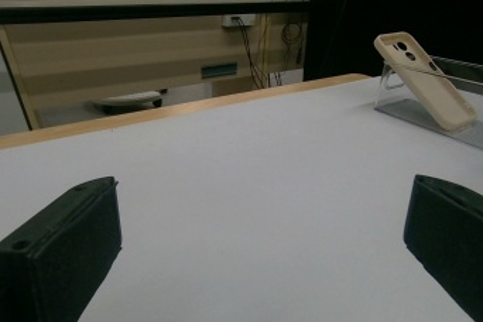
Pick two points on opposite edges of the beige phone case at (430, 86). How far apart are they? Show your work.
True span ≈ 17.1 cm
Endpoints: (386, 33), (463, 125)
Span in the image = √((463 − 386)² + (125 − 33)²) = 120 px
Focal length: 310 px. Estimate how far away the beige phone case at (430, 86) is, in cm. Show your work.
Distance = focal length × true span / span in the image = 310 × 17.1 / 120 = 44.2 cm
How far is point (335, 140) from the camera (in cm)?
38.0
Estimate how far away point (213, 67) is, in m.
1.577
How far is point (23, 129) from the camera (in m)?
1.254
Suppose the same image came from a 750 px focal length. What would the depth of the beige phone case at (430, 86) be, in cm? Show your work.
Distance = focal length × true span / span in the image = 750 × 17.1 / 120 = 106.9 cm
